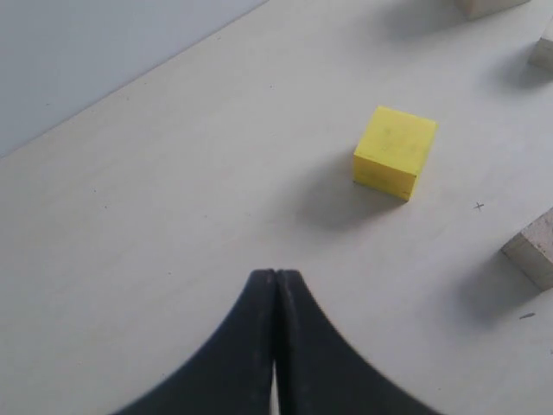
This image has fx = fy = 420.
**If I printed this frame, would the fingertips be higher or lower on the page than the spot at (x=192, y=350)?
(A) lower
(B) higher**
B

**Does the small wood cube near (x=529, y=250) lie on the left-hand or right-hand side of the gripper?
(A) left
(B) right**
B

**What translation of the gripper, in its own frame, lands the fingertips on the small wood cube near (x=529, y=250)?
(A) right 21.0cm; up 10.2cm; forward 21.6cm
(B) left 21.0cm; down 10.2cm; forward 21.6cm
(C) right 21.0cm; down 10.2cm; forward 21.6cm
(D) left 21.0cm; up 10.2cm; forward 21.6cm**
C

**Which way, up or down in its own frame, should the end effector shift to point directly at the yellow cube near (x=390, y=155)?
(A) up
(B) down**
B

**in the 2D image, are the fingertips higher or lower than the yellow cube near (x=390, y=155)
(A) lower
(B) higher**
A

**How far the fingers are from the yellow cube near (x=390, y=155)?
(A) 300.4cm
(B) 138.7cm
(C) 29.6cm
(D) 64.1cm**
C

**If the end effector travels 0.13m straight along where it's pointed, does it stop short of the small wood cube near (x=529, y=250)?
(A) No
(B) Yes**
B

